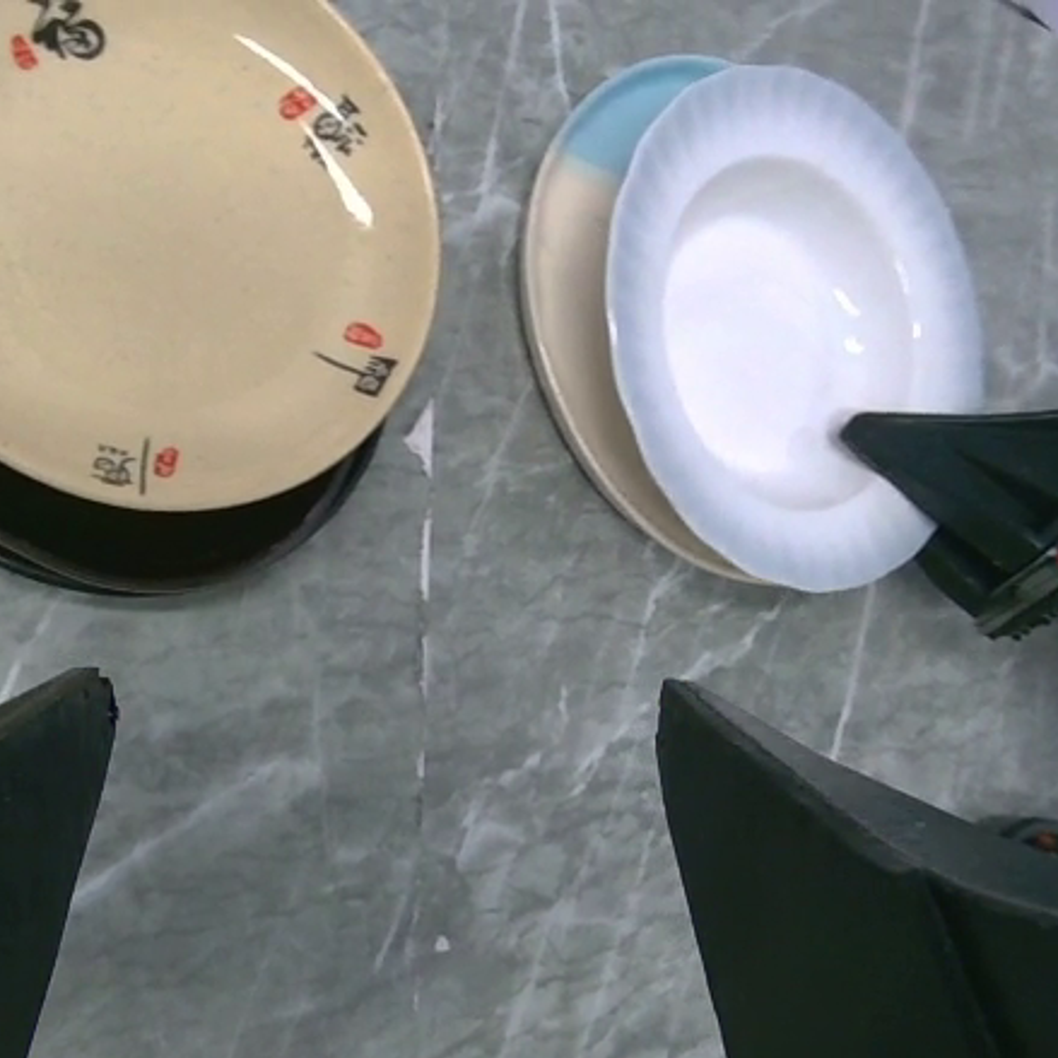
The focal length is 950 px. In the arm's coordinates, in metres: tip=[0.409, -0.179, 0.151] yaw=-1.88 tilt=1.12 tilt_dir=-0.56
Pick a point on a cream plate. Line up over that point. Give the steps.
Cream plate: at (138, 230)
Where the gripper would land: (184, 720)
Offset right in the picture: about -0.027 m
Offset up in the picture: about 0.128 m
Picture right, in the arm's axes = (cos(yaw), sin(yaw)) = (cos(-1.88), sin(-1.88)) = (-0.304, -0.953)
Picture up, in the arm's axes = (-sin(yaw), cos(yaw)) = (0.953, -0.304)
Move = offset right * picture right + offset up * picture up = -0.027 * (-0.304, -0.953) + 0.128 * (0.953, -0.304) = (0.130, -0.013) m
Target = tip + move = (0.409, -0.179) + (0.130, -0.013) = (0.539, -0.192) m
Length of the move = sqrt(0.130^2 + (-0.013)^2) = 0.131 m
Already lined up (within 0.02 m)? 0.131 >= 0.02, so no
